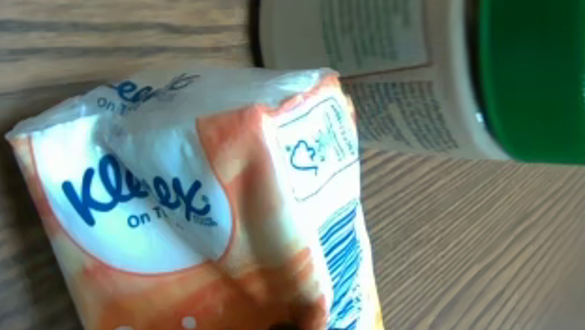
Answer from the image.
Operator: With the surface at [246, 122] as zero, what's the depth of the surface at [394, 240]? Answer in a sentence.
Robot: Along the viewing axis, the surface at [394, 240] lies beyond the surface at [246, 122] by 0.143 m.
Operator: What's farther from the viewpoint: the surface at [81, 186] or the surface at [535, 128]? Answer in a sentence.
Robot: Comparing the surface at [81, 186] with the surface at [535, 128], the object at greater depth is the surface at [535, 128].
Operator: Looking from the camera, how much further away is the surface at [368, 154] than the surface at [130, 182]? Answer in a sentence.
Robot: The additional distance from the camera to the surface at [368, 154], beyond the surface at [130, 182], is 0.113 m.
Operator: What's the z-distance of the surface at [209, 160] from the camera? Answer in a sentence.
Robot: The z-distance from the camera to the surface at [209, 160] is 0.088 m.
Operator: If you stretched a string from the surface at [246, 122] straight to the surface at [535, 128], how long would it be? Answer in a sentence.
Robot: In the real scene, the surface at [246, 122] and the surface at [535, 128] are separated by 0.069 m, point to point.
